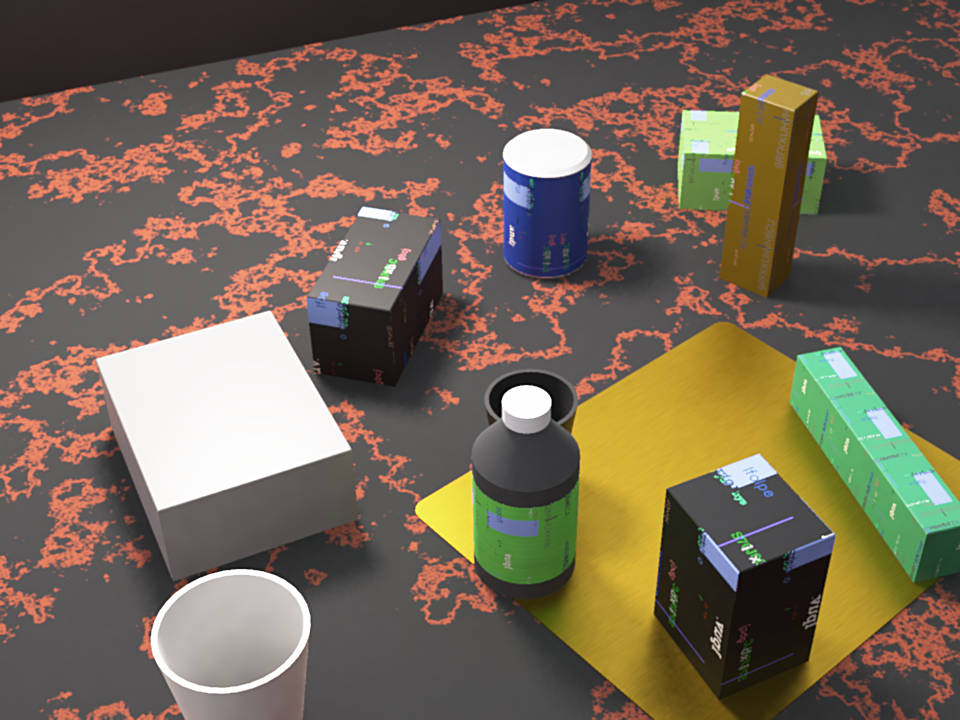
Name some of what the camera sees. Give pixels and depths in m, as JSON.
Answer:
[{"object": "bottle", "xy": [525, 499], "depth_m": 0.882}, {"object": "cup", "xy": [235, 647], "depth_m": 0.862}]

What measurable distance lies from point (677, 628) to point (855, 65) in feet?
2.746

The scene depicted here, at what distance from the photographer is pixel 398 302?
108.3 centimetres

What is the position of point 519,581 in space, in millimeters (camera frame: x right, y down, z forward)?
(26, 146, 930)

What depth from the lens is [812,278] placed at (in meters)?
1.220

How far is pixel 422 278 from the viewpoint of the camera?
113.8 cm

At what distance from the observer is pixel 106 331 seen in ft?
3.850

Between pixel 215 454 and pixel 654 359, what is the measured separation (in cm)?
37.4

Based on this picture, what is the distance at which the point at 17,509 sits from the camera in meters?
1.013

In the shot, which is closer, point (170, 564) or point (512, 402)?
point (512, 402)

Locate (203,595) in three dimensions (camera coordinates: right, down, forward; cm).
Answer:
(-16.4, 13.9, 83.4)

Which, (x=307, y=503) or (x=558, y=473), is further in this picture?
(x=307, y=503)

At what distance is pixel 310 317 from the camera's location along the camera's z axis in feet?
3.582

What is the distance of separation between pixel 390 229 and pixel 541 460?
33.8 cm

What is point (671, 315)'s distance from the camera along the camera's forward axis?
46.53 inches

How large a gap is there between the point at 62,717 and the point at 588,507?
1.246ft

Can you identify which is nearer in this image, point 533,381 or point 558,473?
point 558,473

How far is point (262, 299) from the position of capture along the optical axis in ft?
3.955
